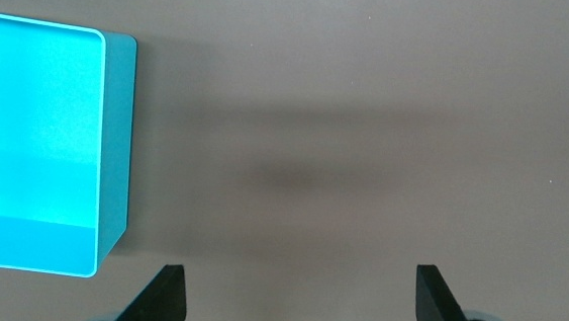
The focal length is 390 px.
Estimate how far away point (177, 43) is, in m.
0.541
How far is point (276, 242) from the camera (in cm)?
61.4
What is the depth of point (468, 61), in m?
0.552
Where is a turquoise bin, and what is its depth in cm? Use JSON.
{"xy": [66, 75], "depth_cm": 54.9}
